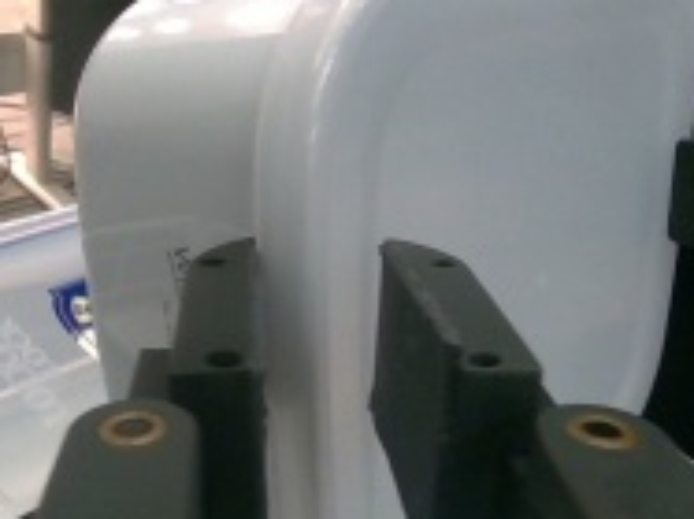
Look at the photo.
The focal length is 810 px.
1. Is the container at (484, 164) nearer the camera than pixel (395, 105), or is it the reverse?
pixel (395, 105)
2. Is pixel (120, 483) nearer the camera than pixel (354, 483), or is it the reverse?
pixel (120, 483)
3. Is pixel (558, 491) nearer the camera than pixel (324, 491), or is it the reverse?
pixel (558, 491)
